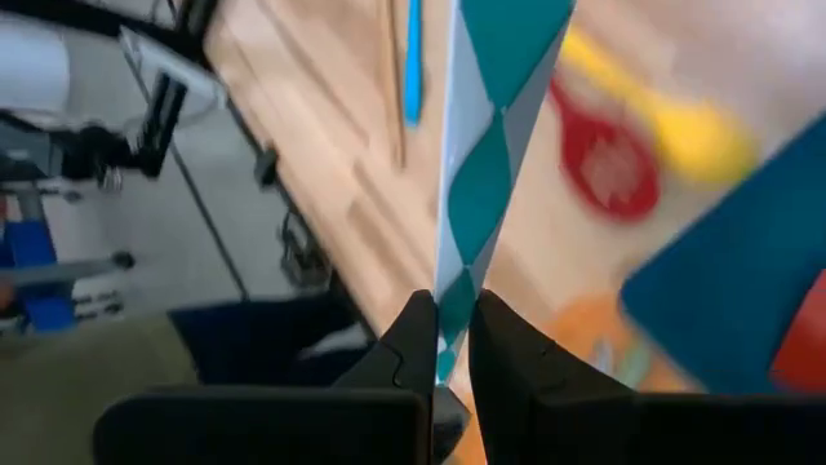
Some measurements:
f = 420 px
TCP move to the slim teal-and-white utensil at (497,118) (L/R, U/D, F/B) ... Right: 3 millimetres, then up: 50 millimetres, then back: 29 millimetres
